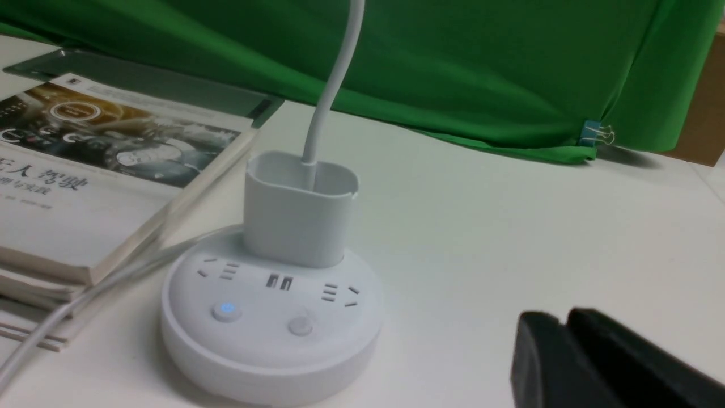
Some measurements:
The z-distance from the camera to the spot at pixel 708,239 is 0.502m.
The distance between the lens and the spot at pixel 321,278 is 0.316m.
When the spot at pixel 713,110 and the spot at pixel 227,139 are compared by distance to the camera, the closer is the spot at pixel 227,139.
The camera depth at the spot at pixel 31,209 is 0.313m.
The distance from the spot at pixel 327,356 to the spot at pixel 321,278 is 0.060m.
The camera sees the spot at pixel 20,370 at a depth of 0.261m.
